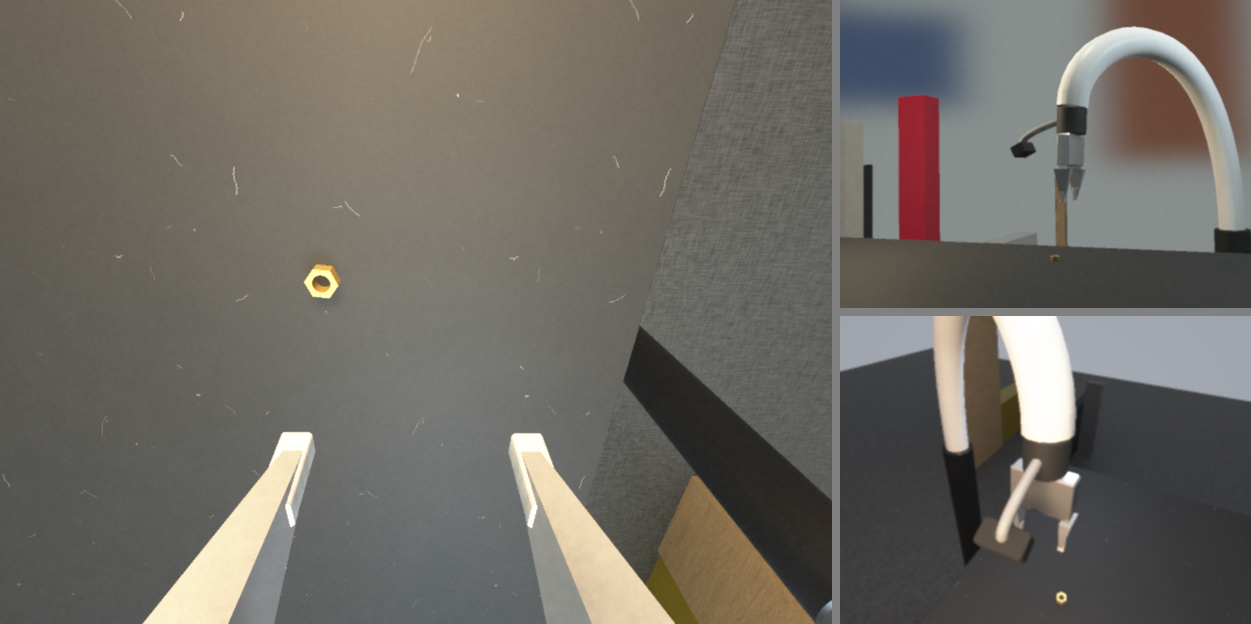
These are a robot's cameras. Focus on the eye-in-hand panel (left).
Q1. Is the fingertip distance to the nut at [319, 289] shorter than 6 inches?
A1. Yes

